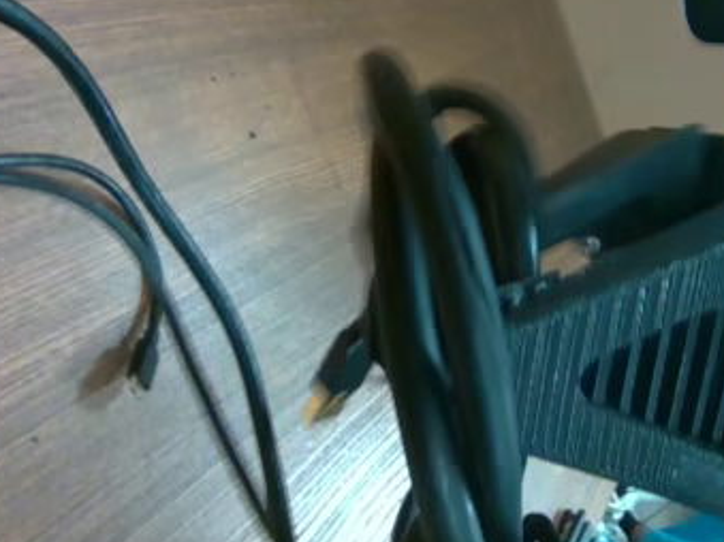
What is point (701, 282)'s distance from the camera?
87mm

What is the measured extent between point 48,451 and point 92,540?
44 mm

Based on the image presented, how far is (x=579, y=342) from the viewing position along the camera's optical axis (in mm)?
87

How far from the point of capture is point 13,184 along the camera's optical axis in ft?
1.079

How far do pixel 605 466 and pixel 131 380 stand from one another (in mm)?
292

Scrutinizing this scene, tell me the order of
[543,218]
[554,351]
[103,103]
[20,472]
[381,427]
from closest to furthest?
[554,351] → [543,218] → [20,472] → [103,103] → [381,427]

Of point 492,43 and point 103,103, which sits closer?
point 103,103

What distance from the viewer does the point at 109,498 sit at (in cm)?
32.8

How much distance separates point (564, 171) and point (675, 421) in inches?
2.21

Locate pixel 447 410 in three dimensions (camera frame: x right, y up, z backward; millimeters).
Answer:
(10, -16, -77)

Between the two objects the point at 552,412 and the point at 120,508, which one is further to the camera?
the point at 120,508

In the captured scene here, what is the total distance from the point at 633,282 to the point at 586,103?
783mm

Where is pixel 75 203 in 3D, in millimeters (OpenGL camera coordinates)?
(-128, 30, -346)

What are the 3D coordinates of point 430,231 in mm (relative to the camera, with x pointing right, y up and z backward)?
(8, 4, -76)

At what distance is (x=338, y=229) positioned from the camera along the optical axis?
0.464 metres

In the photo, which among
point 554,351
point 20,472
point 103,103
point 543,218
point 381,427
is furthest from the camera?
point 381,427

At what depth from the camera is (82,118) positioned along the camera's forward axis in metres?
0.357

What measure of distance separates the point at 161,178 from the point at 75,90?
0.054 m

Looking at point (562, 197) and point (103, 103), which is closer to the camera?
point (562, 197)

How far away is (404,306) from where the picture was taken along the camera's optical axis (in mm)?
76

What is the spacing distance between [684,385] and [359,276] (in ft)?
1.248

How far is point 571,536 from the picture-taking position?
0.592 m

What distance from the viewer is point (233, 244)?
0.404 m
